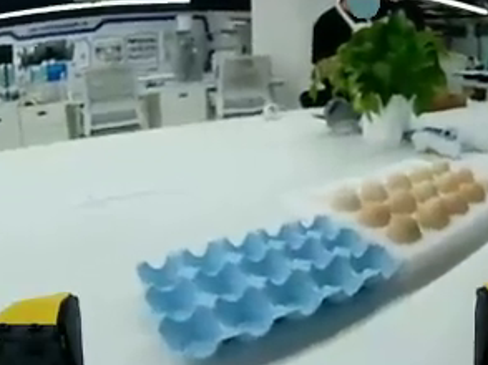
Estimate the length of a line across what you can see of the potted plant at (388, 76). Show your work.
Physical span ≈ 26.6 cm
Endpoints: (350, 38), (423, 111)
Span in pixels = √((423 - 350)² + (111 - 38)²) = 103 px
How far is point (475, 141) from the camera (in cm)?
85.5
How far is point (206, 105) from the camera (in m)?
2.889
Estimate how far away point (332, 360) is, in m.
0.242
